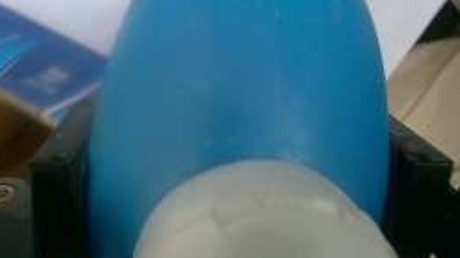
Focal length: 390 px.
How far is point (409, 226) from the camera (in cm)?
8.0
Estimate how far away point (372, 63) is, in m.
0.083
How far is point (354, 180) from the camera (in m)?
0.075
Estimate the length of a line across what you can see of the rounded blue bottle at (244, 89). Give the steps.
True size ≈ 6.5 cm
Endpoints: (92, 139), (377, 47)
Size in pixels = √((377 − 92)² + (139 − 47)²) = 299 px
